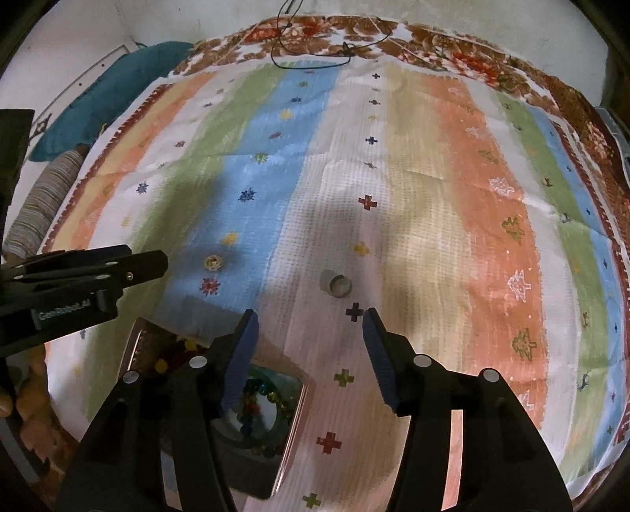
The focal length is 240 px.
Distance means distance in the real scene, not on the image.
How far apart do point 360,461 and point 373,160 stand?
1.023ft

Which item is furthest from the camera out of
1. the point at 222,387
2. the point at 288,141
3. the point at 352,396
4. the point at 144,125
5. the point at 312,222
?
the point at 144,125

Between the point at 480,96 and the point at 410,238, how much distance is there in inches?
18.23

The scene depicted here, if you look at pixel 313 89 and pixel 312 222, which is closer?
pixel 312 222

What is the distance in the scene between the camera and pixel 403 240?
222mm

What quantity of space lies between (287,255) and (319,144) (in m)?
0.163

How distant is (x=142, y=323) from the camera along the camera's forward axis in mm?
151

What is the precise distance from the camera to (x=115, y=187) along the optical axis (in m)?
0.316

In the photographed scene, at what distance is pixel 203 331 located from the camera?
206 mm

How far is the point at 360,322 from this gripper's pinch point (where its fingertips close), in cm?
7.7

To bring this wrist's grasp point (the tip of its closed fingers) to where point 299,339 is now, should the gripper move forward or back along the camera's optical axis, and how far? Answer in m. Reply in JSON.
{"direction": "forward", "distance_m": 0.068}

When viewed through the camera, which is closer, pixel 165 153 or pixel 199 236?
pixel 199 236

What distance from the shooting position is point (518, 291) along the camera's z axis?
0.190 m

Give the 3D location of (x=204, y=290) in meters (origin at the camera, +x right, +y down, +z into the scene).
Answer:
(-0.110, 0.033, 0.224)

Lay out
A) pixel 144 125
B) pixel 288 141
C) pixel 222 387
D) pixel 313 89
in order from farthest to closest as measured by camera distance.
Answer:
1. pixel 144 125
2. pixel 313 89
3. pixel 288 141
4. pixel 222 387

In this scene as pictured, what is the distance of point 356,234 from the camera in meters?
0.230

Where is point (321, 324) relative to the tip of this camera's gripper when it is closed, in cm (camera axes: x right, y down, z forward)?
(0.5, 2.0, 7.0)

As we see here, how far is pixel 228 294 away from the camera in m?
0.220

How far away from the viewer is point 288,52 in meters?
0.490

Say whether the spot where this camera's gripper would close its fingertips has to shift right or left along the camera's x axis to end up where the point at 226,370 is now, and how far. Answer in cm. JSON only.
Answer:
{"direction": "left", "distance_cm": 3.2}

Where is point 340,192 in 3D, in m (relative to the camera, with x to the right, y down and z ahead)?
(0.028, -0.070, 0.254)

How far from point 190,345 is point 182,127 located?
0.404 meters

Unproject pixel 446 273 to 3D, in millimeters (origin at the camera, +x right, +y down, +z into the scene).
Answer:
(127, 15, 207)

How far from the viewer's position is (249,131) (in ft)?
1.080

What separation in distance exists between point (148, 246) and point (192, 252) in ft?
0.243

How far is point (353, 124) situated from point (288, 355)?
31.1 cm

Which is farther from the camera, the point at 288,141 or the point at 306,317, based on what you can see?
the point at 288,141
